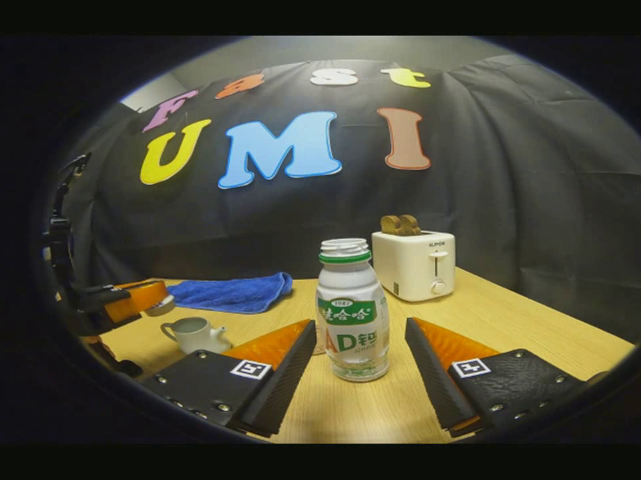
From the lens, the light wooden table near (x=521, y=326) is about 19.1 cm away.
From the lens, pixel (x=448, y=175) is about 55.1 cm away.
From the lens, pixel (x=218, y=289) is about 46.1 cm away.
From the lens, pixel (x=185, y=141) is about 59.1 cm away.
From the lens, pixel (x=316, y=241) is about 59.6 cm away.
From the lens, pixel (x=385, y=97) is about 53.4 cm away.
